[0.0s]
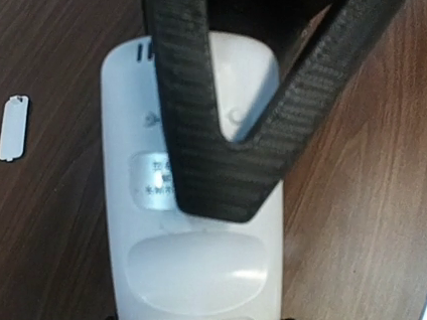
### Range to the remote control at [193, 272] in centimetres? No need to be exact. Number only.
7

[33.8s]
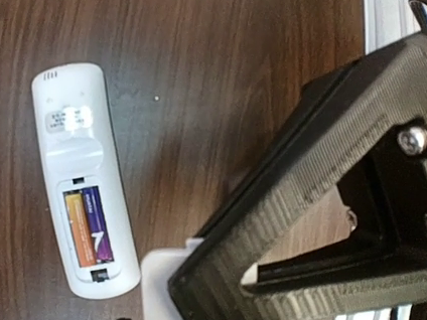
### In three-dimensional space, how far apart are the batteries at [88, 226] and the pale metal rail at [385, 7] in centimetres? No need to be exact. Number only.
29

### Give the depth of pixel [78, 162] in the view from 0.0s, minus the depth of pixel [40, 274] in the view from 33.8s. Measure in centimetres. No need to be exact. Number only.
6

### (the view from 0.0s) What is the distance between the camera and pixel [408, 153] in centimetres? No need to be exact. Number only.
23

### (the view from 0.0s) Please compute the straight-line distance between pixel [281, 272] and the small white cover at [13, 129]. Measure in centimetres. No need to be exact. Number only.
28

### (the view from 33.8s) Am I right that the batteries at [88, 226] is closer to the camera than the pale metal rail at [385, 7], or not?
Yes.

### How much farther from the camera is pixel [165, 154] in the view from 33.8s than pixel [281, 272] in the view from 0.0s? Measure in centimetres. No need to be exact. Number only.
13

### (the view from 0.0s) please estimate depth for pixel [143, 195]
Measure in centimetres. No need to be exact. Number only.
7

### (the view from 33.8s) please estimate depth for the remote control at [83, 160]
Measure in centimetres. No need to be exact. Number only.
18

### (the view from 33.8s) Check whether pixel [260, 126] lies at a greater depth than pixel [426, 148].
Yes.

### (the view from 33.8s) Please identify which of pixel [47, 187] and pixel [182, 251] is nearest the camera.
pixel [182, 251]

